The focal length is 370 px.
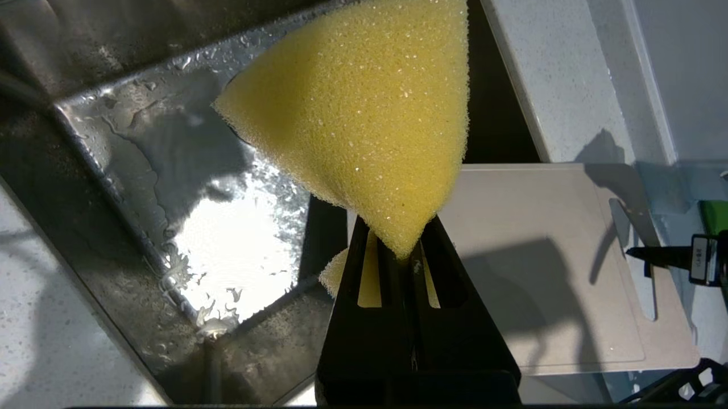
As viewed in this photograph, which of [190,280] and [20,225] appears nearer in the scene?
[20,225]

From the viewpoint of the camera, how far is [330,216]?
60.2 centimetres

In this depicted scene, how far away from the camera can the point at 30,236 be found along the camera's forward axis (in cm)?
27.3

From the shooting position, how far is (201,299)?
520 millimetres

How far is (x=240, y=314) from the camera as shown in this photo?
1.764 feet

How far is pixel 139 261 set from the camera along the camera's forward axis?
1.588ft

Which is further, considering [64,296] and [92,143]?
[92,143]

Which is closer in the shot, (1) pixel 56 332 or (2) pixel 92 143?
(1) pixel 56 332

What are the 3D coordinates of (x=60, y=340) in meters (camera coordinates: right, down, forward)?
(-0.235, 0.101, 0.280)

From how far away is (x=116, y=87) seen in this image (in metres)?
0.490

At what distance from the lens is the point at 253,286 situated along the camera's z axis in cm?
54.8

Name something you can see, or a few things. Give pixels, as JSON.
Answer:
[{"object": "sponge", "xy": [364, 114]}]

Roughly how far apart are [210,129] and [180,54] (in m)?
0.110

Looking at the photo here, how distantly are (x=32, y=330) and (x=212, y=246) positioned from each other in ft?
0.864

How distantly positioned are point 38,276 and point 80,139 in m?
0.273

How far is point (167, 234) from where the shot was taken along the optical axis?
1.686ft

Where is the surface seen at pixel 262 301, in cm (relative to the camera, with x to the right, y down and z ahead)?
(-15.5, 13.8, 55.0)
